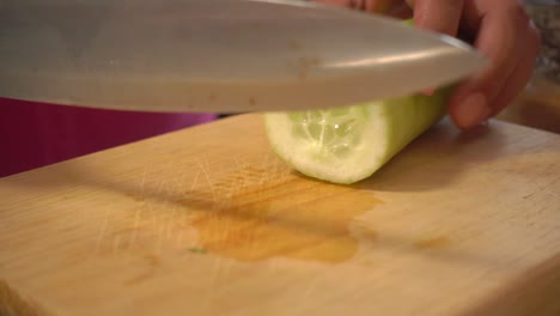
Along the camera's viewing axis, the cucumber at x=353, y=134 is 389 mm out.
